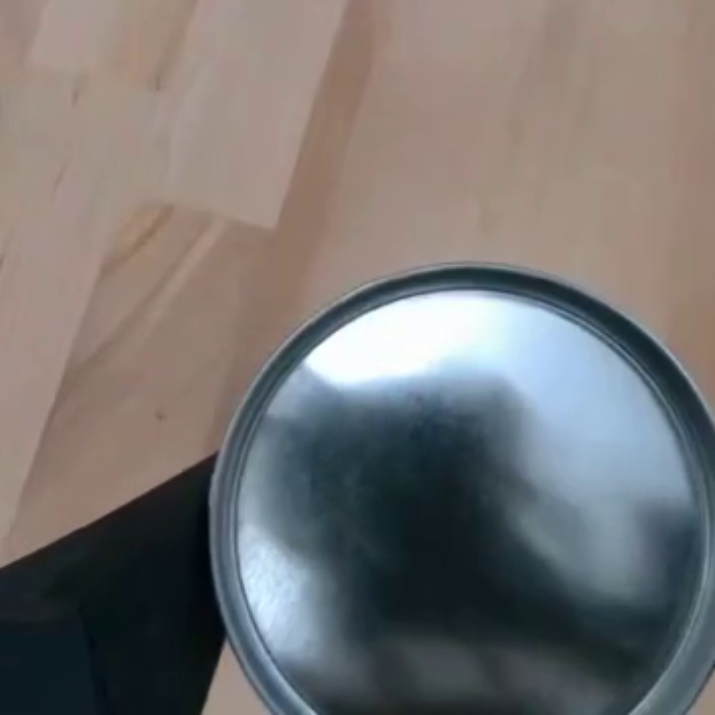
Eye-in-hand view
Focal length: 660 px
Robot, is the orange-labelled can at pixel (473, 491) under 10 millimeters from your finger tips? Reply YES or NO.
NO.
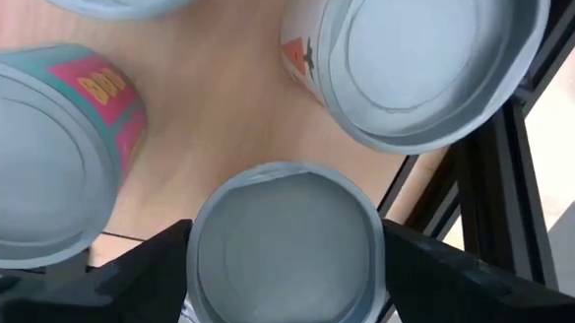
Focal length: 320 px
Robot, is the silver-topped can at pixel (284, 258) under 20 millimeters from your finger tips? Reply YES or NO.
YES.
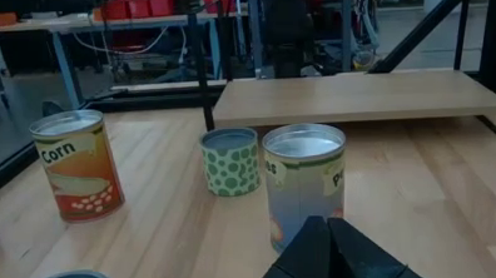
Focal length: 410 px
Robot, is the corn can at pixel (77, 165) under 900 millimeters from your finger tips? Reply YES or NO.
YES.
